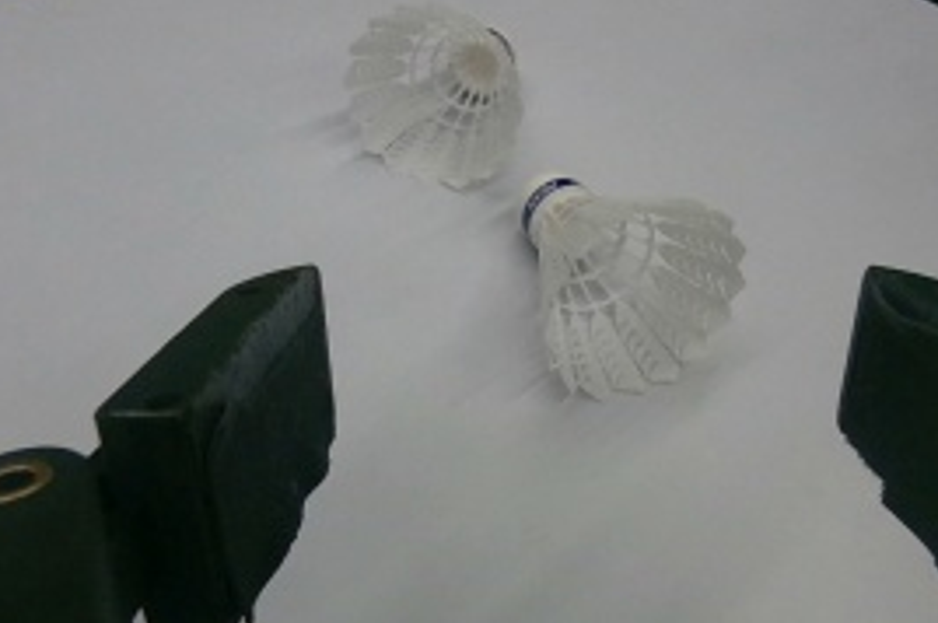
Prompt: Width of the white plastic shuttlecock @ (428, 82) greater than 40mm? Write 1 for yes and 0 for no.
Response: 1

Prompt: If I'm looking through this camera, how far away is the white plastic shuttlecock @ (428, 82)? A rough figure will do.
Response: ~281mm

